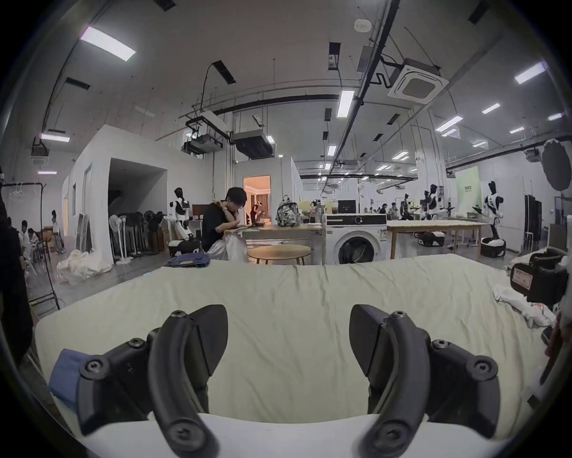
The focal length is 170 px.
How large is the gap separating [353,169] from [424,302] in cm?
892.0

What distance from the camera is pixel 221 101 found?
4.439 metres

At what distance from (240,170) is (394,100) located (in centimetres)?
686.5

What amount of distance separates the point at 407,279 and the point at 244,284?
727mm

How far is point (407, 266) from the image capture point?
765 mm

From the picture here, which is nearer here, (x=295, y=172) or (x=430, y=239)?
(x=430, y=239)

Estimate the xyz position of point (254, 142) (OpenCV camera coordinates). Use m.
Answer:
(-1.050, -2.868, 5.115)

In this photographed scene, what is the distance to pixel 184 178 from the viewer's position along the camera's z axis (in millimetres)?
4740

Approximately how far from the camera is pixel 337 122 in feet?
22.451

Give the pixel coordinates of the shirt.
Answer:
(523, 306)

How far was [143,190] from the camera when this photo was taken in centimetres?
416.7

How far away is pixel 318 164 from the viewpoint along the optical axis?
27.759 feet

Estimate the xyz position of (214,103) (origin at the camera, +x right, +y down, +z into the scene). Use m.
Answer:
(-2.456, -4.316, 4.451)

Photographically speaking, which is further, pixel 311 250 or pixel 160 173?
pixel 160 173

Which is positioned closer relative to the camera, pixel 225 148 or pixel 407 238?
pixel 407 238

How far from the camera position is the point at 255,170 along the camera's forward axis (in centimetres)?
652.3

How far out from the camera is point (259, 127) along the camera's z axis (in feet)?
23.026

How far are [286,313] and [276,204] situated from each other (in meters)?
6.156
